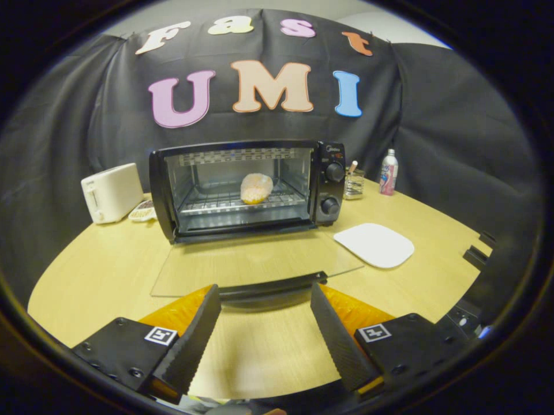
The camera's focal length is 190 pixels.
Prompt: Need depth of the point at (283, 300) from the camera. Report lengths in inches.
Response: Around 8.2 inches.

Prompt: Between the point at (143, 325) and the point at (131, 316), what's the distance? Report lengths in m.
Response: 0.182 meters

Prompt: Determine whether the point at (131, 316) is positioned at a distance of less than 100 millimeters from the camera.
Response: No.

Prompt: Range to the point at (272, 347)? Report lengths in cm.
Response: Close to 14.3 centimeters.

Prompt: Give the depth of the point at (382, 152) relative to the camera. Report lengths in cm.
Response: That's 90.4 centimeters.

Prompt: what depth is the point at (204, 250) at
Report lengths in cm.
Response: The depth is 31.4 centimeters.

